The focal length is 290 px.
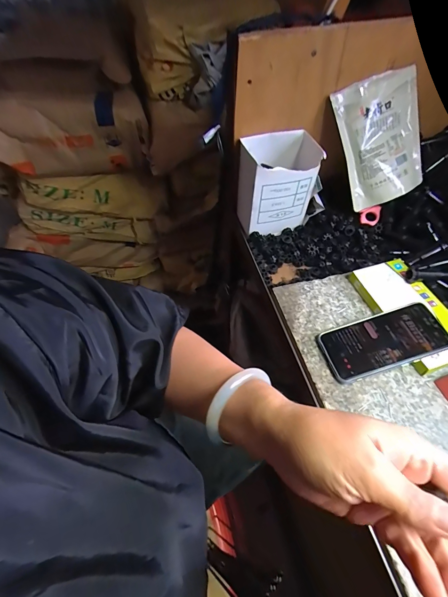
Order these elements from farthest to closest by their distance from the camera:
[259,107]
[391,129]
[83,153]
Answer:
1. [83,153]
2. [391,129]
3. [259,107]

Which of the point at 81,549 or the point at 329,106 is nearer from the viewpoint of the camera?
the point at 81,549

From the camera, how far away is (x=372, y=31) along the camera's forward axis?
428mm

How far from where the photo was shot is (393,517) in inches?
6.95

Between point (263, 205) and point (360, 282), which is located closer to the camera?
point (360, 282)

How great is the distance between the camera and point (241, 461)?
471 millimetres

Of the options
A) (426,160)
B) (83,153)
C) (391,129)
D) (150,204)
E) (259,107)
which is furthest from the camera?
(150,204)

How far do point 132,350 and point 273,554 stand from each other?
2.732ft

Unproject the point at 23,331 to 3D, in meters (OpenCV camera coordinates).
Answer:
(-0.114, 0.019, 0.167)

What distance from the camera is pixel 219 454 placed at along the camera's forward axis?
459mm

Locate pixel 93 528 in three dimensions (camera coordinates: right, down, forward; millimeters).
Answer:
(-86, 151, 192)

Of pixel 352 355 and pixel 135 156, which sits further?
pixel 135 156

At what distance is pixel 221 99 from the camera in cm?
46.8

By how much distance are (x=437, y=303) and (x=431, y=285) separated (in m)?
0.038

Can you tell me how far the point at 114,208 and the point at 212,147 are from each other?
0.395 metres

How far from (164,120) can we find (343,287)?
0.768 meters

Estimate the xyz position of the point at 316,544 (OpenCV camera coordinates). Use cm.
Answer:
(23.2, 62.3, 73.9)

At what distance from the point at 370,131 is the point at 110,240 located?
978 millimetres

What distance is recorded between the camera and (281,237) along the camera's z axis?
572mm

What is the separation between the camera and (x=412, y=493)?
0.530 feet

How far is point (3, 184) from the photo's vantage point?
1.029 meters

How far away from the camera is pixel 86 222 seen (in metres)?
1.070

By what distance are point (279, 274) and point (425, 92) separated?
0.422 metres
